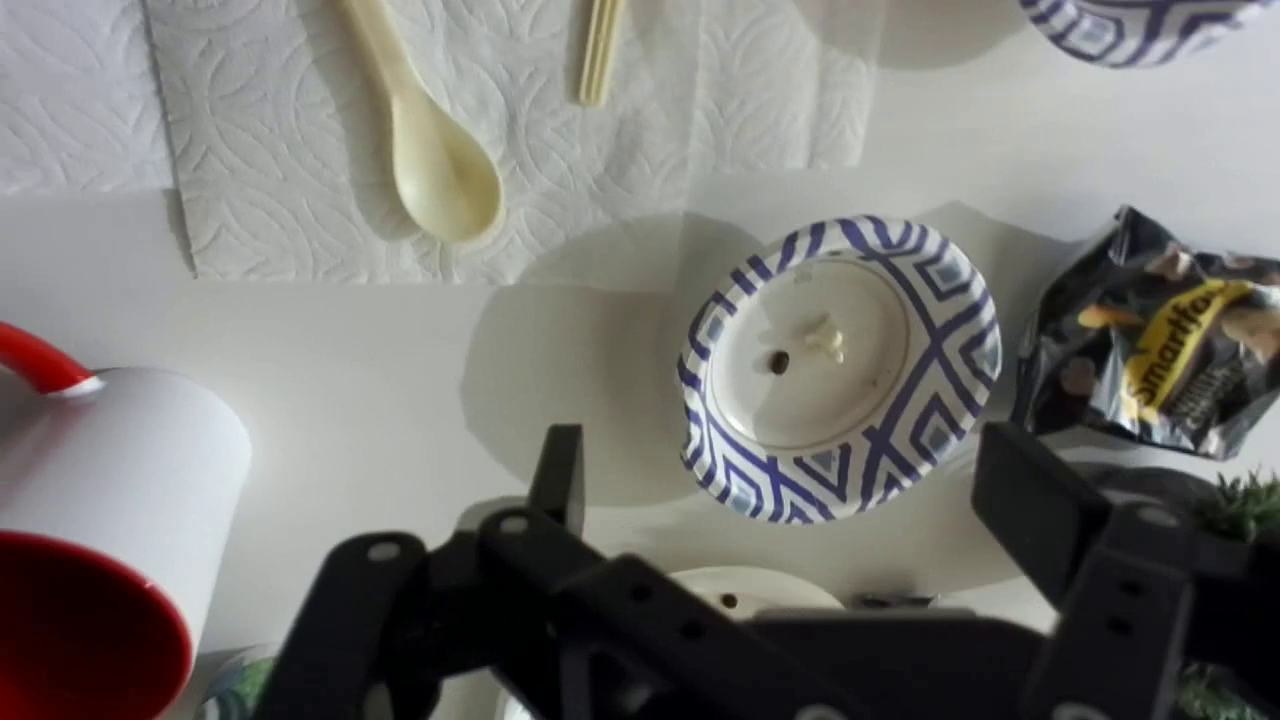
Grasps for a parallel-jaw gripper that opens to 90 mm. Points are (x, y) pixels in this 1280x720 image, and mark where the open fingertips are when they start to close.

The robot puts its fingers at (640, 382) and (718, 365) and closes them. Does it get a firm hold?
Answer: Yes

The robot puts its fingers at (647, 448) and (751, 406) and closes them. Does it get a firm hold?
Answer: Yes

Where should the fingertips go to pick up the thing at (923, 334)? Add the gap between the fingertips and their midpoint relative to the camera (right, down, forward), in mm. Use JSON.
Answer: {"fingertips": [[880, 304], [961, 234]], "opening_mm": 46, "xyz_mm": [124, -43, 329]}

